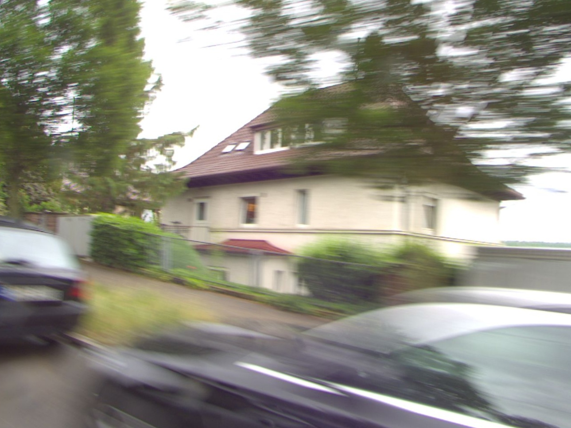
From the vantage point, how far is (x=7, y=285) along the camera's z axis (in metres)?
4.18

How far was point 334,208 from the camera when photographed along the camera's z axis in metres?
14.7

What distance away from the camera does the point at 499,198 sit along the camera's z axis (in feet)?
16.1

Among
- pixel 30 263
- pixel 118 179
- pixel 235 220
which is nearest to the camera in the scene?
pixel 30 263

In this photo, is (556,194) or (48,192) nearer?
(556,194)

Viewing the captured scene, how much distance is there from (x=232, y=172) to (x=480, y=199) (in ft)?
42.7

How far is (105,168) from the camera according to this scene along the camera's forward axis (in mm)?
9349

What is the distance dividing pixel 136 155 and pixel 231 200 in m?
4.14

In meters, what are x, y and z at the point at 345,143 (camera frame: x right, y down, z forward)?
(0.70, -0.78, 5.18)

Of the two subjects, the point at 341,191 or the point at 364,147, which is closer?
the point at 364,147

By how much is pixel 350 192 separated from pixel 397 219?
1910mm

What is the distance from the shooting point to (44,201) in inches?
880

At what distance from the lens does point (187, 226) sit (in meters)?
20.4

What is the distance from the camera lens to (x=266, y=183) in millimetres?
17010

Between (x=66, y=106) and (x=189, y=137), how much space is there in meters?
10.4

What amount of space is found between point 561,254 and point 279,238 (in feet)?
36.3

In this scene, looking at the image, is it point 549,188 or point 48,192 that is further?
point 48,192

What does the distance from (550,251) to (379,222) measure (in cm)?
751

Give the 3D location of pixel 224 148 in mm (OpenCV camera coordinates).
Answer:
(-3008, -3086, 21820)

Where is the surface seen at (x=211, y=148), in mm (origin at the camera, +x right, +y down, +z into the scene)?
(-3836, -3222, 22717)

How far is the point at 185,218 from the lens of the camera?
20.6 m

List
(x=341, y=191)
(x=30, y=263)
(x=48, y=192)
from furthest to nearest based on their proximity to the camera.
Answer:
(x=48, y=192), (x=341, y=191), (x=30, y=263)

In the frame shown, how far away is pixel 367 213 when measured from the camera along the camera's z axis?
542 inches
